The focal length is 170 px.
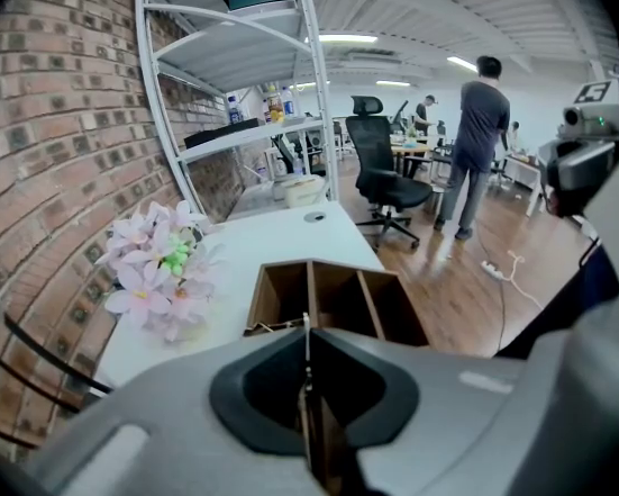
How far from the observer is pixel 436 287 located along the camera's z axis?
3.432 ft

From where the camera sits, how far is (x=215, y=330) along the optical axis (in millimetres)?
235

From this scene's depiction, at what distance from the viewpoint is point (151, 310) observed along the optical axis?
0.408 ft

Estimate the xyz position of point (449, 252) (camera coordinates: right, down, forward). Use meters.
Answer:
(1.249, 0.042, 1.275)

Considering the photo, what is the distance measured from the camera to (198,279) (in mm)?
176

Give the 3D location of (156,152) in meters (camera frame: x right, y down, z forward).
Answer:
(-0.534, -0.339, 0.417)

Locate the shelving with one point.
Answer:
(238, 71)

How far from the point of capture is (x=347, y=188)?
257.5 centimetres

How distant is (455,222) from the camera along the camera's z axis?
5.237 ft

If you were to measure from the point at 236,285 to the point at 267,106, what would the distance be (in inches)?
32.40

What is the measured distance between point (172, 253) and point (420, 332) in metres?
0.278

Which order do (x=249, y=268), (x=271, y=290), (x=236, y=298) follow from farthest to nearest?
1. (x=249, y=268)
2. (x=236, y=298)
3. (x=271, y=290)

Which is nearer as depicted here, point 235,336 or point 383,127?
point 235,336

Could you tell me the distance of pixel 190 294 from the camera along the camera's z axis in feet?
0.571

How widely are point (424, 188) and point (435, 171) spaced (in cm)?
237.7

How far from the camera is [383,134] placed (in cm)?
122.8

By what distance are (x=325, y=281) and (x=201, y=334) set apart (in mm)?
220

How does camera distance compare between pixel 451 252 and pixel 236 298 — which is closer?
pixel 236 298
